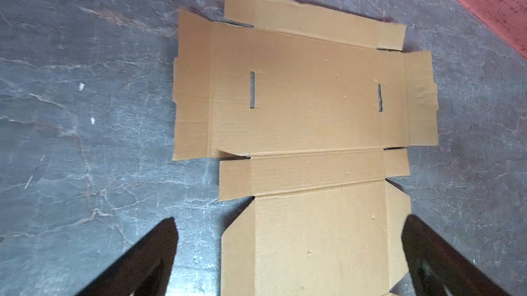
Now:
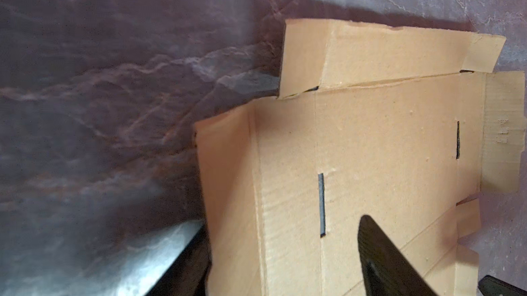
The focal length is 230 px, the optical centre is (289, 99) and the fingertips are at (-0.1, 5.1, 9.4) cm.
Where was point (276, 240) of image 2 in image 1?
[221, 92]
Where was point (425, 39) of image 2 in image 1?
[333, 16]
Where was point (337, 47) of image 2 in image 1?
[262, 6]
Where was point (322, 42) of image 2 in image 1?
[251, 1]
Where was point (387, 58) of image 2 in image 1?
[299, 21]
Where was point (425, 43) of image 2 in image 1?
[333, 18]
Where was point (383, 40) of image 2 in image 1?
[293, 9]
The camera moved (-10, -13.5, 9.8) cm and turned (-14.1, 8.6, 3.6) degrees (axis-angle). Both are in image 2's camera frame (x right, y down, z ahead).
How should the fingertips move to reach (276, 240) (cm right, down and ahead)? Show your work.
Same point in image 1: (221, 92)
Lens distortion: small
Corrected for the turn = (221, 92) rotated by (14.1, -8.6, -3.6) degrees = (176, 37)
Parallax in y = 37 - 240 = -203 px
Pixels from centre = 37 - 99 = -62 px
Depth = (focal length * move down - pixels from centre * move ahead) / parallax = (230 * (-13.5) - (-62) * 9.8) / (-203) = (-3105 - (-607.6)) / (-203) = -2497.4 / (-203) = 12.3 cm
Right of the camera: about -0.7 cm
Down from the camera: about 7.1 cm
From the fingertips = (right, down, depth) - fingertips = (-0.7, 7.1, 12.3) - (-0.1, 5.1, 9.4) = (-0.6, 2.0, 2.9) cm
Would the fingertips close on that exact spot? no
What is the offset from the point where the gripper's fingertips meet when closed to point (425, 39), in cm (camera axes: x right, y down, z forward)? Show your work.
Same point in image 1: (333, 16)
Lens distortion: small
Corrected for the turn = (333, 16) rotated by (14.1, -8.6, -3.6) degrees = (293, -56)
Parallax in x = 293 - 425 = -132 px
Pixels from centre = 293 - 289 = 4 px
Depth = (focal length * move right - pixels from centre * move ahead) / parallax = (230 * (-10) - 4 * 9.8) / (-132) = (-2300 - 39.2) / (-132) = -2339.2 / (-132) = 17.7 cm
Right of the camera: about 10.5 cm
Down from the camera: about -4.3 cm
From the fingertips = (right, down, depth) - fingertips = (10.5, -4.3, 17.7) - (-0.1, 5.1, 9.4) = (10.6, -9.4, 8.3) cm
Would the fingertips close on that exact spot? no
